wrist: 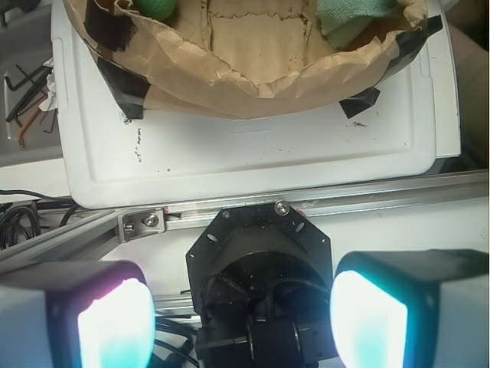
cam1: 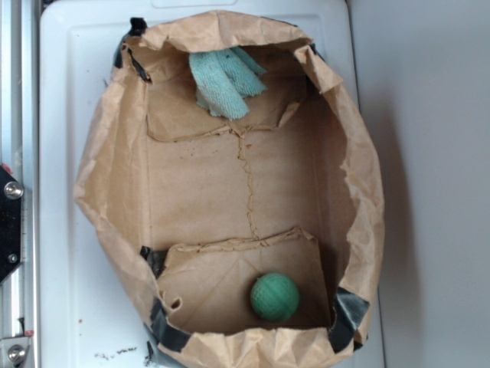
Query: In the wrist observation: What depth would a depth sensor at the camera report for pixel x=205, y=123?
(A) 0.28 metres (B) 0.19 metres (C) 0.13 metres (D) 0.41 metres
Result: A
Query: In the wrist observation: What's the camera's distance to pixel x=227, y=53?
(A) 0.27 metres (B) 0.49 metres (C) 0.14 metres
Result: A
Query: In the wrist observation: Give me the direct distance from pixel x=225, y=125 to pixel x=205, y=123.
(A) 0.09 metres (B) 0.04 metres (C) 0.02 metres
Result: C
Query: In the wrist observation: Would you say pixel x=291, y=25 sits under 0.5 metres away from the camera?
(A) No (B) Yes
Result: B
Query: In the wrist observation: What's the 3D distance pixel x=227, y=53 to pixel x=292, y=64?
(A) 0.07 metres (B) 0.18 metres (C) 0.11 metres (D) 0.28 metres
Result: A
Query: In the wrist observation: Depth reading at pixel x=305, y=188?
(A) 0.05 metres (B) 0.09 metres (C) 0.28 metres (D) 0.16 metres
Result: C
